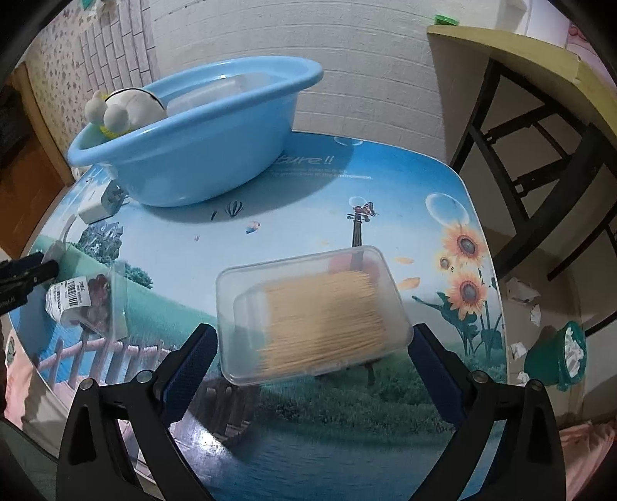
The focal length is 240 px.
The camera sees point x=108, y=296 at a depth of 13.2 cm.
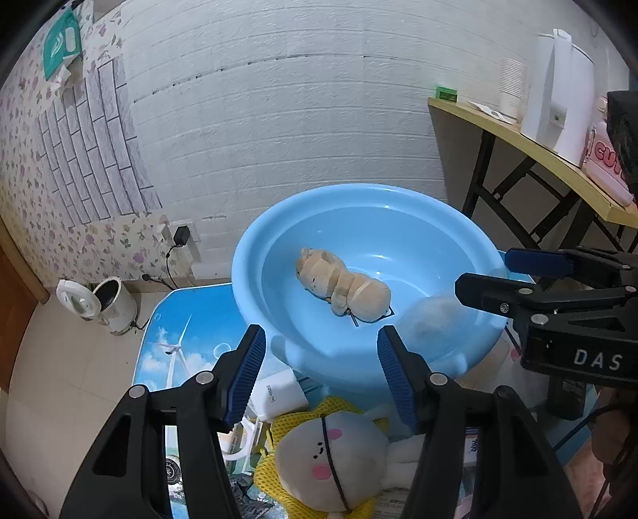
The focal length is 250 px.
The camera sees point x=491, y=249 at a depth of 20.0 cm.
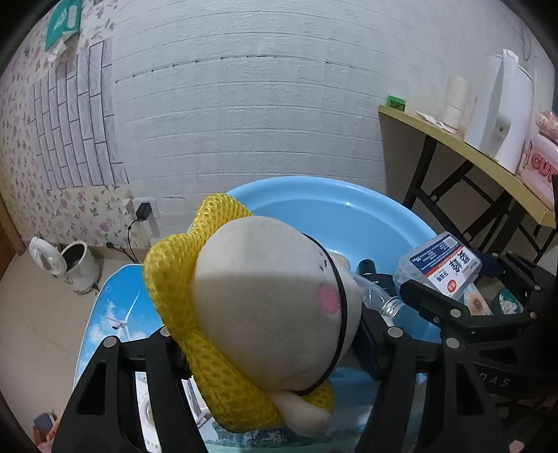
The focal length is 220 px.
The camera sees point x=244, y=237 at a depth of 7.8 cm.
